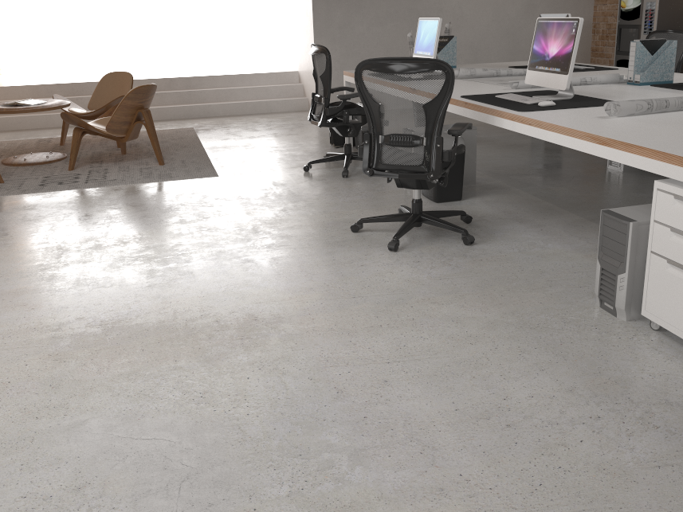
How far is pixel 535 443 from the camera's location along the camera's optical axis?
2.25 meters

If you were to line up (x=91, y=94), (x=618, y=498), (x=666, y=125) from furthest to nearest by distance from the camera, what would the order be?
1. (x=91, y=94)
2. (x=666, y=125)
3. (x=618, y=498)

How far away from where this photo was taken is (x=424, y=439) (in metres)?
2.30

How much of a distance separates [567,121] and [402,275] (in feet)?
3.76

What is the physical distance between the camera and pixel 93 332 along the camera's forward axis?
3187 mm

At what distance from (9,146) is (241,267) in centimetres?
533

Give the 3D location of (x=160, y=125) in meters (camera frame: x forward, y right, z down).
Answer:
(9.15, -2.33, -1.69)

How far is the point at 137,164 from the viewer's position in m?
6.76

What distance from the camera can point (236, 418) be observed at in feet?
8.09

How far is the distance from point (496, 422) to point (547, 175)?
3.76 meters

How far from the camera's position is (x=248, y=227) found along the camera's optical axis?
4.64 m

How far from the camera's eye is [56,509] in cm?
206

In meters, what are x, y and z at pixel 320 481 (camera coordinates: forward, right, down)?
(2.12, -0.06, 0.67)

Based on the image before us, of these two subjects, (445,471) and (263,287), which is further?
(263,287)

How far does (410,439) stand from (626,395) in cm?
82

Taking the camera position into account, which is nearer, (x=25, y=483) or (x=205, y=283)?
(x=25, y=483)

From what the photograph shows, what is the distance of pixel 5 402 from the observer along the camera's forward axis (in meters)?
2.64

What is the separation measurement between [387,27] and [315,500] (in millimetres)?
8421

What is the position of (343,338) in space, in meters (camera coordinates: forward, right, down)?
(3.02, 0.01, 0.35)

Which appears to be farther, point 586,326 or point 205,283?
point 205,283

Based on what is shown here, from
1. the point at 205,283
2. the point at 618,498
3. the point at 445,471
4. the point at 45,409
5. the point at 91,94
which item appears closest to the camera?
the point at 618,498

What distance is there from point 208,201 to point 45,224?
1.13 m

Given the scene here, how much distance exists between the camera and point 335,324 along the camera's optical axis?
124 inches
